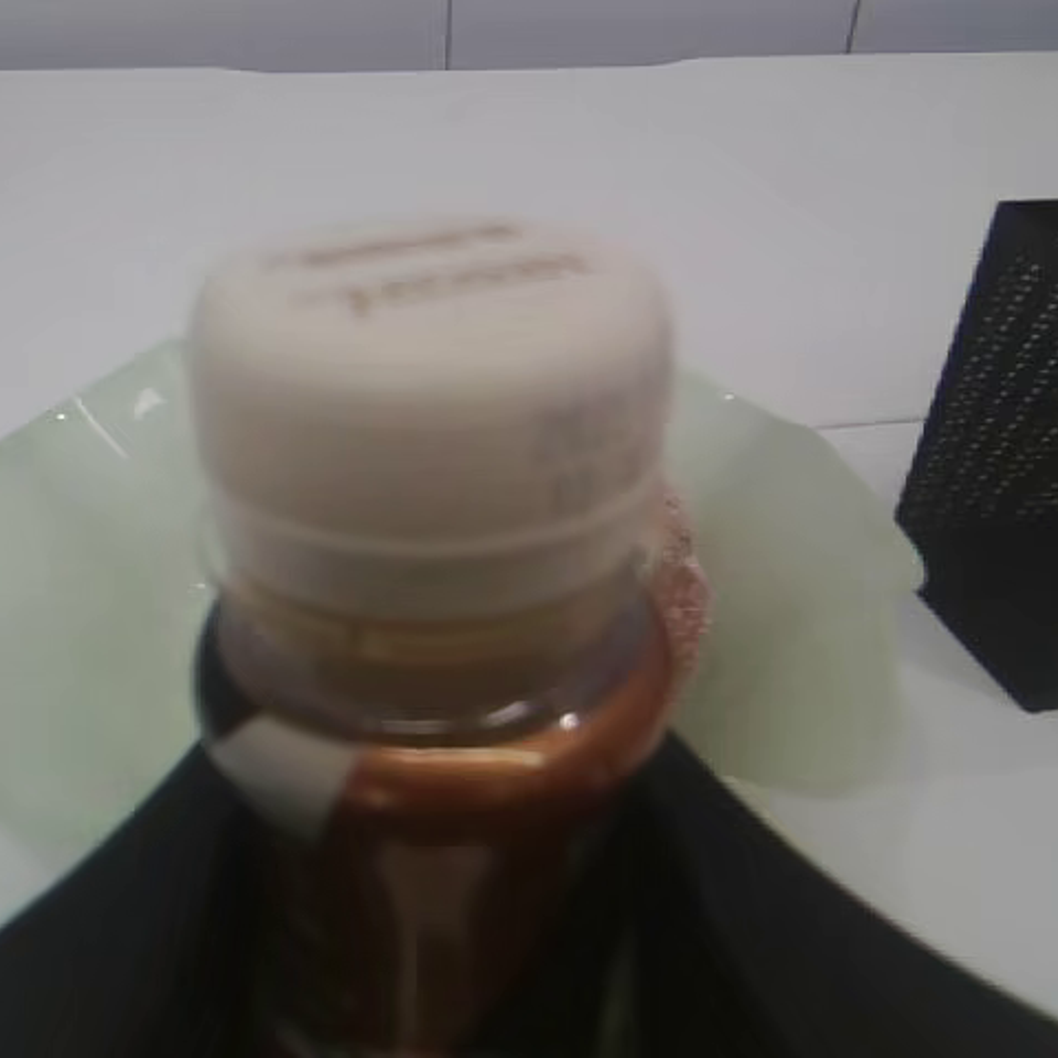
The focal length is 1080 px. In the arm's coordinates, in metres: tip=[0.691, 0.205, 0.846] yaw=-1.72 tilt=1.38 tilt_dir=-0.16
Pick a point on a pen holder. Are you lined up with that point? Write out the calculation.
Pen holder: at (1037, 455)
Going straight down, the gripper lands: below the image
Offset right in the image: about 0.148 m
Offset up in the image: about 0.146 m
Image right, in the arm's axes = (cos(yaw), sin(yaw)) = (cos(-1.72), sin(-1.72)) = (-0.149, -0.989)
Image up, in the arm's axes = (-sin(yaw), cos(yaw)) = (0.989, -0.149)
Move = offset right * image right + offset up * image up = 0.148 * (-0.149, -0.989) + 0.146 * (0.989, -0.149) = (0.122, -0.168) m
Goal = tip + move = (0.691, 0.205) + (0.122, -0.168) = (0.813, 0.037) m
Length of the move = sqrt(0.122^2 + (-0.168)^2) = 0.208 m
Lined up (within 0.02 m)? 0.208 >= 0.02, so no
